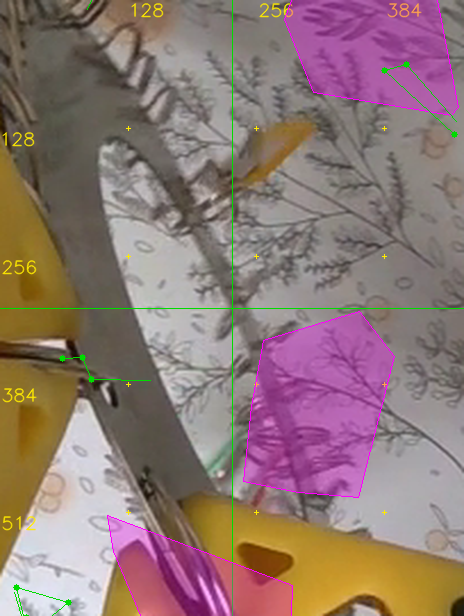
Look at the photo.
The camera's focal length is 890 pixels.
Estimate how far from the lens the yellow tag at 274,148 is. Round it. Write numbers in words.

Thirty-two centimetres.

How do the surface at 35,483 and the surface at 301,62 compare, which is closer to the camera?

The surface at 35,483.

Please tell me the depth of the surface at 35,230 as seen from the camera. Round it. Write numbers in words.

Eight centimetres.

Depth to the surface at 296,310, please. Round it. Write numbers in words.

Thirty-two centimetres.

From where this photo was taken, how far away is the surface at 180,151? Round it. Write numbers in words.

Thirty-two centimetres.

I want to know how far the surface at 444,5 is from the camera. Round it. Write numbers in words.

Thirty-three centimetres.

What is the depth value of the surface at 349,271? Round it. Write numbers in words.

Thirty-three centimetres.

